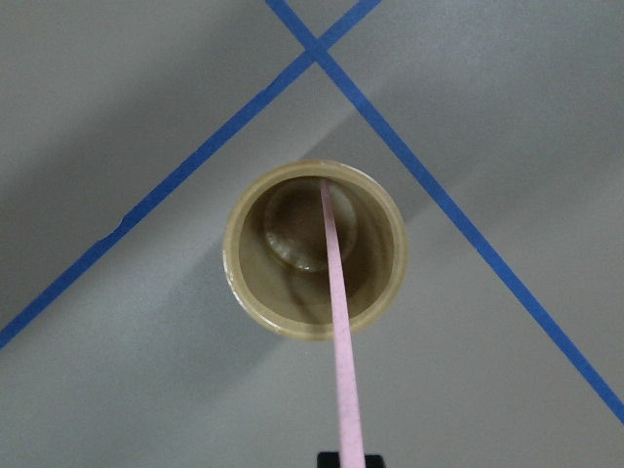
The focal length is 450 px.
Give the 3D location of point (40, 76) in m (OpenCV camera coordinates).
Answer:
(-0.187, -0.107, 0.309)

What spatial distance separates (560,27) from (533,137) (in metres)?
0.07

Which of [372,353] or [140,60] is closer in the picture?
[140,60]

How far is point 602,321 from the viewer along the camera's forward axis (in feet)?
1.09

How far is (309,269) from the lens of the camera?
284 millimetres

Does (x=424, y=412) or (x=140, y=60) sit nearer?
(x=140, y=60)

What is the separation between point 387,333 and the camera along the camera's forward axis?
1.094ft

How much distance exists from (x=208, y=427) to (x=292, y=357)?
0.09 m

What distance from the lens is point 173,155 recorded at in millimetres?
316

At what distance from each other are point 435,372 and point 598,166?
0.619 ft

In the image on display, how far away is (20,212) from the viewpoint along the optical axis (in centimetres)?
32.0

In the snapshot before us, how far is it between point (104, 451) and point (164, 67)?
0.29m

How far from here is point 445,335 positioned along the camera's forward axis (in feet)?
1.09

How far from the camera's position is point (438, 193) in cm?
32.0

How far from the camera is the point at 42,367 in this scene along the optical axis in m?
0.34

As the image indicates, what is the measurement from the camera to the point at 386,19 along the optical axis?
0.30 metres

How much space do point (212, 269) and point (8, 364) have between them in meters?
0.17

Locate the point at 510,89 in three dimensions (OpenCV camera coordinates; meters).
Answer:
(0.136, -0.099, 0.311)

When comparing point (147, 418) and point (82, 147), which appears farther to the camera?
point (147, 418)

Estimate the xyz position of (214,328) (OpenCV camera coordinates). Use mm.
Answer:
(-73, 70, 332)

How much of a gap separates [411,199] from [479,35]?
0.391 feet
